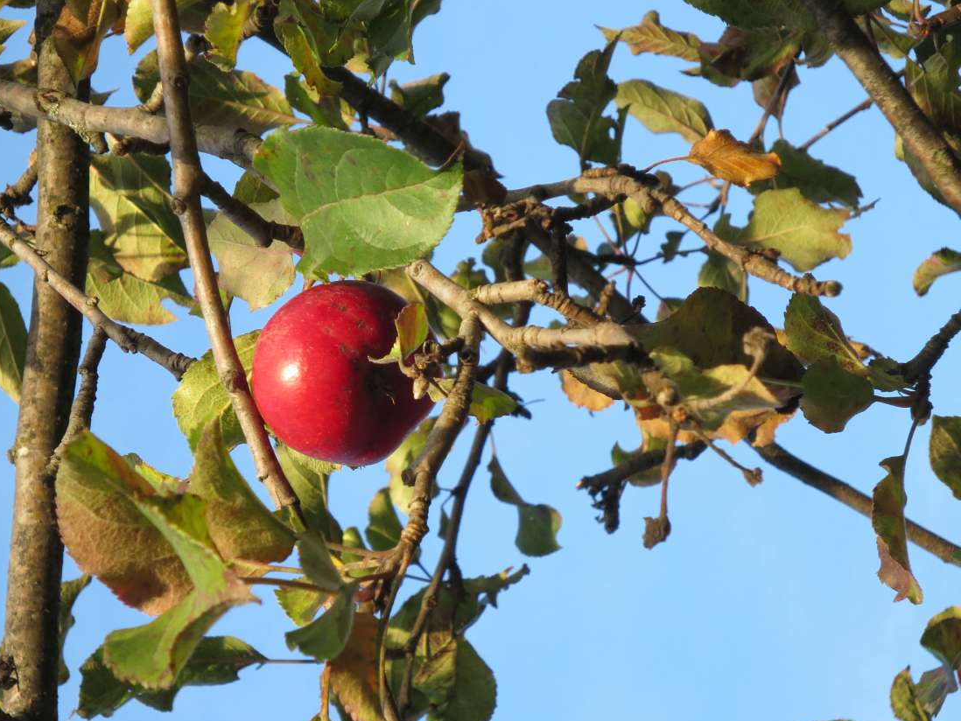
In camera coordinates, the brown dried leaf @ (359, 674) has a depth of 0.551 metres.
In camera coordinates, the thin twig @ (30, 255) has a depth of 0.695 metres.
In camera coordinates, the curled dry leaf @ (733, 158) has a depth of 0.688 metres.
